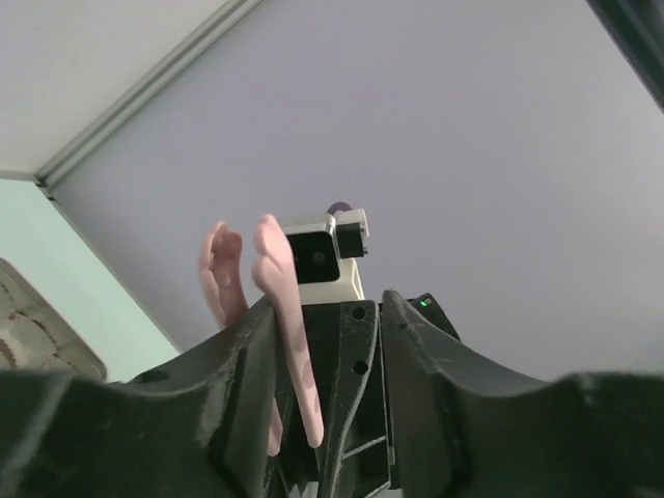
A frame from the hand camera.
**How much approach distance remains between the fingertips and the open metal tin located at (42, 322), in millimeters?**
143

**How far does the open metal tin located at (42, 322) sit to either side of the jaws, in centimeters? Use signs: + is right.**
-32

